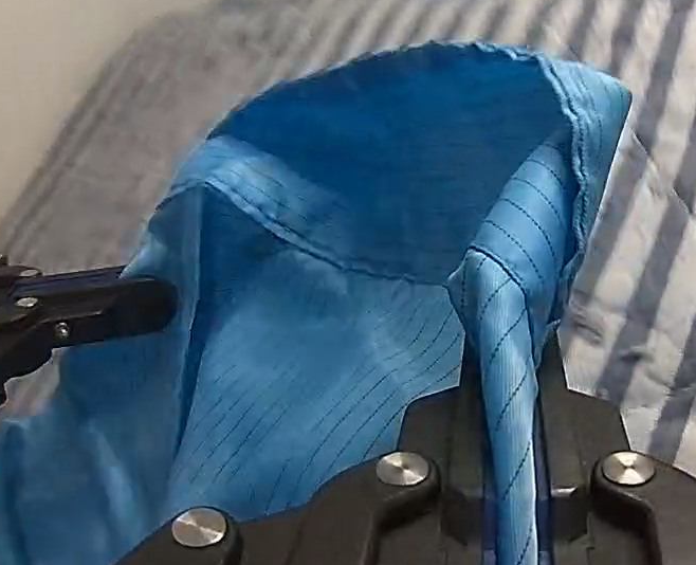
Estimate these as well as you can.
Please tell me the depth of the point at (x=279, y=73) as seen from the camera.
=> About 34.6 centimeters.
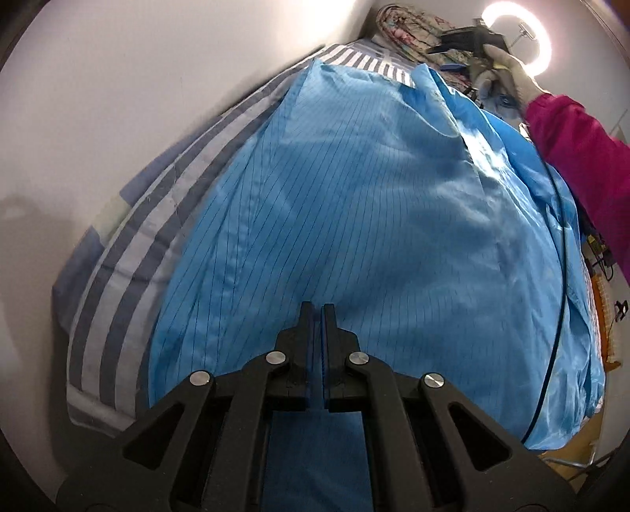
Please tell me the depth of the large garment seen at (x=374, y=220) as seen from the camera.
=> About 15.5 centimeters.
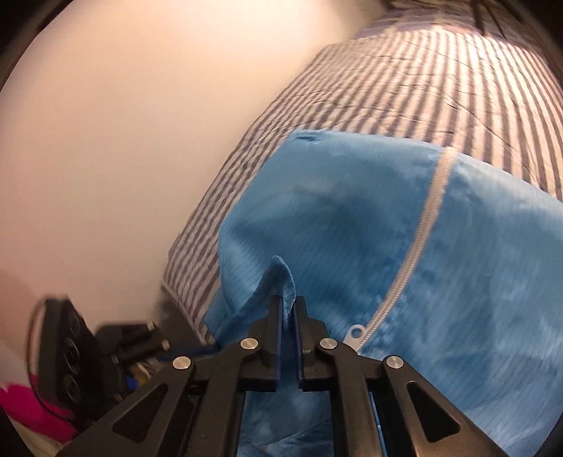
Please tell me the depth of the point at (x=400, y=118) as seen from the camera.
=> About 17.8 centimeters.
